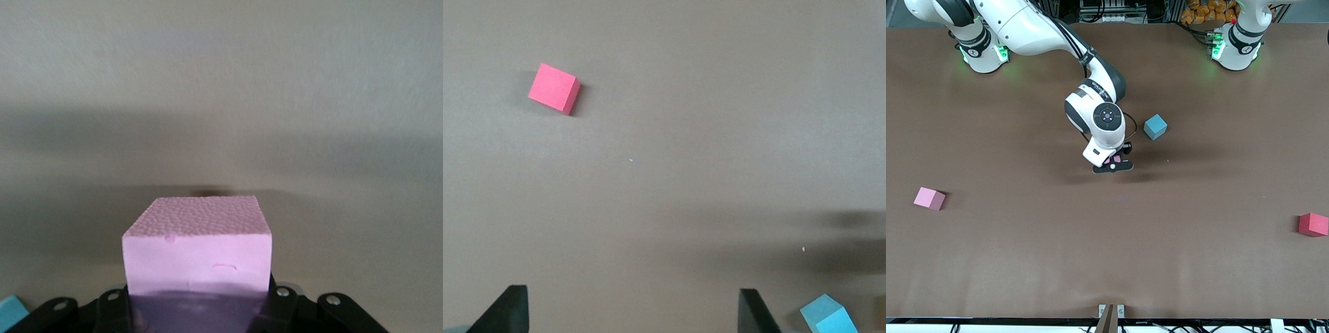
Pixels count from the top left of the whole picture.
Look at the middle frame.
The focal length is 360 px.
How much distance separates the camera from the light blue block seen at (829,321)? Seen from the camera, the light blue block seen at (829,321) lies at a depth of 61.7 centimetres.
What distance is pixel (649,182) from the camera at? The range from the camera to pixel (649,182) is 64.7 centimetres.
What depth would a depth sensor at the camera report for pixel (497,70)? The depth of pixel (497,70) is 61.8 centimetres.
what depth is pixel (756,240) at The range from the camera to pixel (756,240) is 66.6 centimetres.
